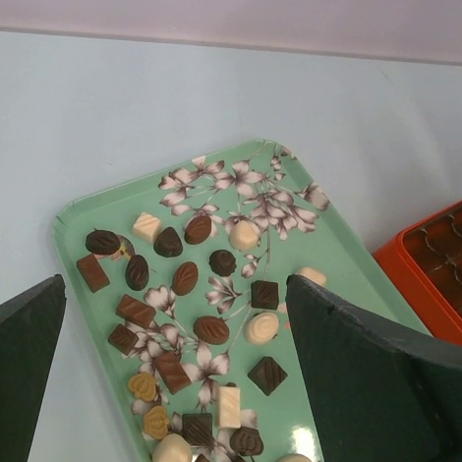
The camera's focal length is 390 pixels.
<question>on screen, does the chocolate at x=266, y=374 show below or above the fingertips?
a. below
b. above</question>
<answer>a. below</answer>
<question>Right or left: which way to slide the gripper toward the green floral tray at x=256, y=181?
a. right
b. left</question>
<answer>a. right</answer>
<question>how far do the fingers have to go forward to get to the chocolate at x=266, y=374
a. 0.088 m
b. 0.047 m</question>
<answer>b. 0.047 m</answer>
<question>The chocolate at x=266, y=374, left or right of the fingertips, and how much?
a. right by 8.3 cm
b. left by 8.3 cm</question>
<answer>a. right by 8.3 cm</answer>
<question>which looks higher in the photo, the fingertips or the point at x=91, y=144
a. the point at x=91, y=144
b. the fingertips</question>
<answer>a. the point at x=91, y=144</answer>
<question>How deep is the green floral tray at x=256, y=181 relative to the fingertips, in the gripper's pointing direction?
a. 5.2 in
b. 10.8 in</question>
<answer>b. 10.8 in</answer>
